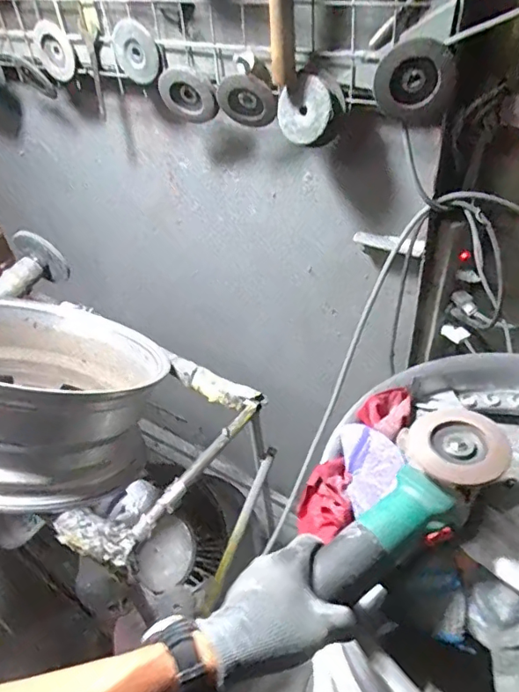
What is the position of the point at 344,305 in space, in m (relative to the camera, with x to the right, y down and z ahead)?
(0.157, -0.074, 0.957)

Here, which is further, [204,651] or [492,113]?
[492,113]

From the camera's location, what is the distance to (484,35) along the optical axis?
59.3cm

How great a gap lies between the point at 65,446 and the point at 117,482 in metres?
0.124

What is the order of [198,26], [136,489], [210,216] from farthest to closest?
[136,489]
[210,216]
[198,26]

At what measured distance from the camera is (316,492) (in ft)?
1.925

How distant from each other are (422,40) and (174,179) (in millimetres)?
569

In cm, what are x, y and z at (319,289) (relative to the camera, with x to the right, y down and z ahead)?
(11.6, -10.9, 99.5)

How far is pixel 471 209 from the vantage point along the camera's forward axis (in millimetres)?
697

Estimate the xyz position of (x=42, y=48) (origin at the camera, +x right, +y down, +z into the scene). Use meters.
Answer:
(-0.384, -0.526, 0.915)

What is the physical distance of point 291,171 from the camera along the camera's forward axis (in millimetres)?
864

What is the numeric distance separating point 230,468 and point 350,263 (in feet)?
2.804

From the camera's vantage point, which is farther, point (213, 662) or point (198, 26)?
point (198, 26)

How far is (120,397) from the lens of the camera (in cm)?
75.2

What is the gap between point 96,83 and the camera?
35.37 inches

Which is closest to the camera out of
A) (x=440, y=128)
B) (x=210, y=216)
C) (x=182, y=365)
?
(x=440, y=128)

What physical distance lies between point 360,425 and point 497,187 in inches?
15.59

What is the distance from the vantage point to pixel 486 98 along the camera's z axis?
25.39 inches

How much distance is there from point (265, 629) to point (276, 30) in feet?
2.185

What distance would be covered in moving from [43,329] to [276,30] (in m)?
0.685

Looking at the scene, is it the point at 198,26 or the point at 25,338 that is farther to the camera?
the point at 25,338

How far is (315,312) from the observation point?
1.038 metres

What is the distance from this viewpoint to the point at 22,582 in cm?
138.8
